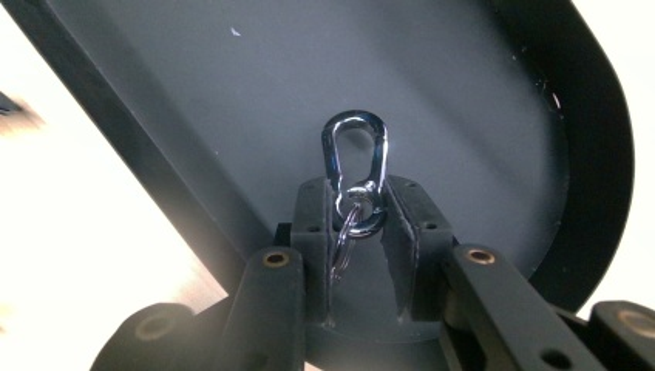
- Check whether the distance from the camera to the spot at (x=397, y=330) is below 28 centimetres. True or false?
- true
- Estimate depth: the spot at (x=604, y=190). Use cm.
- 12.6 centimetres from the camera.
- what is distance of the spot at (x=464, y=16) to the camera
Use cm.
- 14.0 centimetres from the camera.
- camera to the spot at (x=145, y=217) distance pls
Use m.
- Its depth is about 0.143 metres.
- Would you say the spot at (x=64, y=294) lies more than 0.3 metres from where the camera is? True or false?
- false
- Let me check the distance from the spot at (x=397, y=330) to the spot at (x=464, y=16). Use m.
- Close to 0.138 metres.
